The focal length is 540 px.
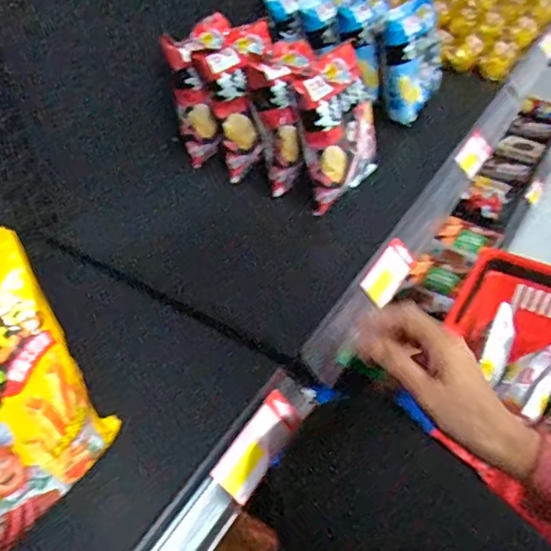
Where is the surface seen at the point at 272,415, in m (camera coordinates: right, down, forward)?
(-0.002, 0.122, 0.472)

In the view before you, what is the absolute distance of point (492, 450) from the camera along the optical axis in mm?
399

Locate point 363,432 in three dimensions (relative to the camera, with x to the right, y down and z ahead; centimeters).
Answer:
(8.4, 15.0, 51.5)

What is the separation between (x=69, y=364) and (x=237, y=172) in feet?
1.245

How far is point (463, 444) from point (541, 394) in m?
0.413

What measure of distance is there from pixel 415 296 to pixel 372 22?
16.77 inches

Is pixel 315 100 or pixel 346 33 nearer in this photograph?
pixel 315 100

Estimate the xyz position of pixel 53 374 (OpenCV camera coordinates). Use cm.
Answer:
(-15.0, 6.7, 36.4)

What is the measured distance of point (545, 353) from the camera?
800 millimetres

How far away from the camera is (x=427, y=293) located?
0.915 metres

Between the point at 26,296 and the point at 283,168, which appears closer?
the point at 26,296

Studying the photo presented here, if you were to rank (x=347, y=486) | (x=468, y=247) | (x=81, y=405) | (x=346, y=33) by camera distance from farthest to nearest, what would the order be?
(x=468, y=247)
(x=346, y=33)
(x=347, y=486)
(x=81, y=405)

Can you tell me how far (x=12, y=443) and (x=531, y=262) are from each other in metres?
0.731

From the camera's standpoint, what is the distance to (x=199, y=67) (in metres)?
0.638

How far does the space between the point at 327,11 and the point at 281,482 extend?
61.5cm

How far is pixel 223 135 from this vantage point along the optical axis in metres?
0.685

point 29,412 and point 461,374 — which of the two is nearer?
point 29,412

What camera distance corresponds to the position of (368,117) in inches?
25.32

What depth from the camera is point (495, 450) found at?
397 mm

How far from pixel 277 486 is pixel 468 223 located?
0.698 metres

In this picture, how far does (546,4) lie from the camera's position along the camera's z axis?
3.486 feet

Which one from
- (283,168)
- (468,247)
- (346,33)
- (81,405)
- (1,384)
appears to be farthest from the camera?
(468,247)

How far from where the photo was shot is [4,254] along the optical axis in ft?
1.161
